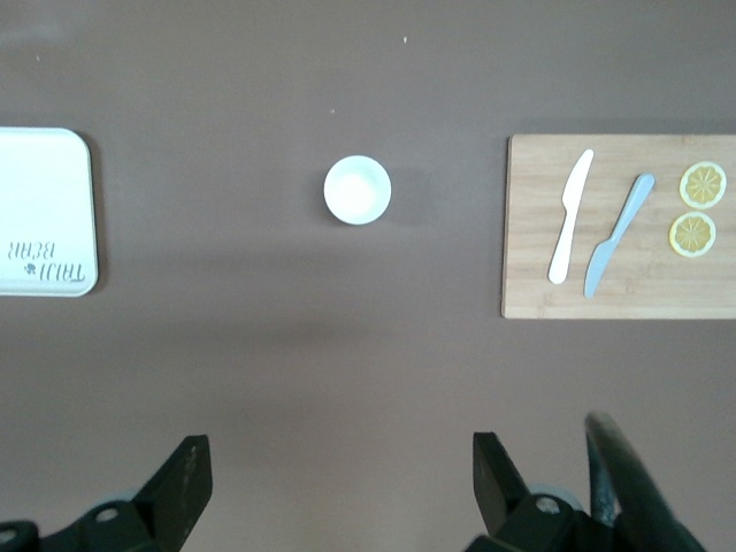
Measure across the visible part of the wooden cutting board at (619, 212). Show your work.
Real size ≈ 23.8 cm
Edge pixels: (619, 135), (619, 317)
Apparent size = 317 − 135 = 182 px
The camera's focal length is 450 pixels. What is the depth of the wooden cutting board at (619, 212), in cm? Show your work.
Depth = focal length × real size / apparent size = 450 × 23.8 / 182 = 58.8 cm
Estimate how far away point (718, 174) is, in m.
0.565
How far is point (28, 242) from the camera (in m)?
0.597
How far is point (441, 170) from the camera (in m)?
0.581
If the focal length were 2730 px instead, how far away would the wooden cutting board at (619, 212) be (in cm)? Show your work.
Depth = focal length × real size / apparent size = 2730 × 23.8 / 182 = 357.0 cm
